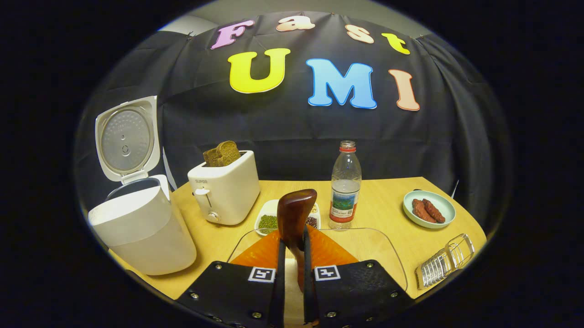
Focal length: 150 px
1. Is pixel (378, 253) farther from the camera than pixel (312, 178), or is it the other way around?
Farther: pixel (312, 178)
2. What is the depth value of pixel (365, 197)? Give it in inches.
Depth: 18.1 inches.
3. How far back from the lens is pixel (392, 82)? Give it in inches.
Looks like 20.9 inches.
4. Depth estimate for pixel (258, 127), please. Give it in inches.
Somewhere near 26.7 inches.
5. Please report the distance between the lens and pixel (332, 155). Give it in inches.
Maybe 27.2 inches.
